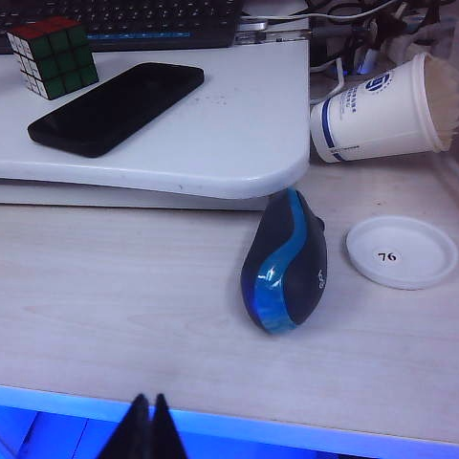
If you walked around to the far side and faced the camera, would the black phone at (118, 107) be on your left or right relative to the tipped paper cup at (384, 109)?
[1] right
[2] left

[1] right

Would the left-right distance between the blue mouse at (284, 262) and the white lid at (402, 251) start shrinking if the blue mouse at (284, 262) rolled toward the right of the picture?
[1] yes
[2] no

[1] yes

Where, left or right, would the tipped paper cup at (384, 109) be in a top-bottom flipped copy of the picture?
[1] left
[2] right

[2] right

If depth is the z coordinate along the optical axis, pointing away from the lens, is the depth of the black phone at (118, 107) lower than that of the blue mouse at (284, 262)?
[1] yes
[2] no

[2] no

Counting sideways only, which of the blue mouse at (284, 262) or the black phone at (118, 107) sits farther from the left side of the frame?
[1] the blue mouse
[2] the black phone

[1] the blue mouse

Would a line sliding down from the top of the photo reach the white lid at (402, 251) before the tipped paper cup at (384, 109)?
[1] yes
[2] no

[2] no

